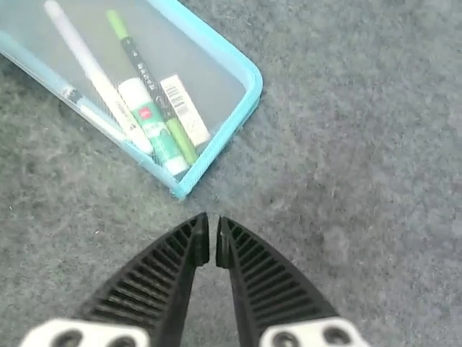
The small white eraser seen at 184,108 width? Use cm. 1.7 cm
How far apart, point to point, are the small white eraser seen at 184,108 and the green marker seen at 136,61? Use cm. 5.5 cm
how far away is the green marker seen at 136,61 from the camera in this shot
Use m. 0.273 m
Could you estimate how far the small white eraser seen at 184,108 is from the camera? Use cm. 27.6 cm
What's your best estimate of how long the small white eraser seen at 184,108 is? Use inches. 2.5 in
